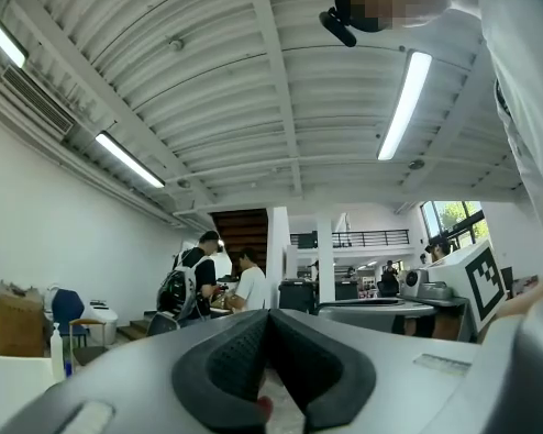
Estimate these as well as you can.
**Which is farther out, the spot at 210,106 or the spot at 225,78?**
spot at 210,106

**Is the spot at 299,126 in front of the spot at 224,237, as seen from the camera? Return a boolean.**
True

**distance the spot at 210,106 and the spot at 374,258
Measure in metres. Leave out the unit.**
6.2

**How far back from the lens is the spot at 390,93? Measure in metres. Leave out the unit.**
1.2

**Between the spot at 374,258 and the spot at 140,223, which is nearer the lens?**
spot at 140,223

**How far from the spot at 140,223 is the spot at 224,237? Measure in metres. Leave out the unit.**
2.0

